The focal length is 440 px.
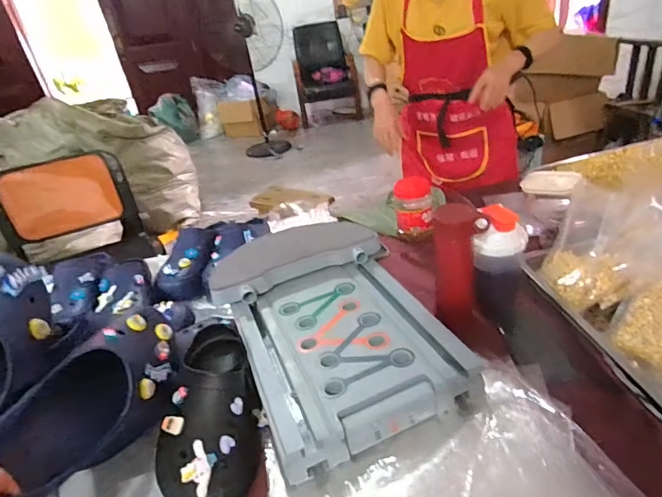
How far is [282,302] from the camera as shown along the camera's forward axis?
2.729 ft

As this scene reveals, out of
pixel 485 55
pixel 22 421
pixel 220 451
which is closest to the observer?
pixel 22 421

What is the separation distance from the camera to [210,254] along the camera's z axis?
42.22 inches

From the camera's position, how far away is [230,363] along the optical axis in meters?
0.691

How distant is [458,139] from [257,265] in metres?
0.853

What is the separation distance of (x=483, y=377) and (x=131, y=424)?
0.492 meters

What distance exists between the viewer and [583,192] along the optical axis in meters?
0.727

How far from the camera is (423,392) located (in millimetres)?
595

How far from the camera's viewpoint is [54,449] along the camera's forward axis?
516mm

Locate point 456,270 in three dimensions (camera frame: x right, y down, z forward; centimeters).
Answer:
(21.6, 3.8, 74.0)

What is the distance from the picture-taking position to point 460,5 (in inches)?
44.33

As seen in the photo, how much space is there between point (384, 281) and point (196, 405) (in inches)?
15.72

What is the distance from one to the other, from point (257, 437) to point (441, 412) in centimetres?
26.9

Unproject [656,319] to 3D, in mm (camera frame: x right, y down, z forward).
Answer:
(479, 104, 615)

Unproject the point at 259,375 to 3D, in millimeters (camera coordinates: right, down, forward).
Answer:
(-106, 191, 665)

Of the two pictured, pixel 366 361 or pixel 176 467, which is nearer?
pixel 176 467

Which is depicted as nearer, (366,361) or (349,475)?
(349,475)

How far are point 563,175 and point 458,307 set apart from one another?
0.439 meters

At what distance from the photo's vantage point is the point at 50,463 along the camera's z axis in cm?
50.9

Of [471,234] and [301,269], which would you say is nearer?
[471,234]

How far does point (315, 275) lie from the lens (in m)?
0.892

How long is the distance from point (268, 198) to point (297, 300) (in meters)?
1.189

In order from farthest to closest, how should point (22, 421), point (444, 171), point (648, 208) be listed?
point (444, 171) → point (648, 208) → point (22, 421)
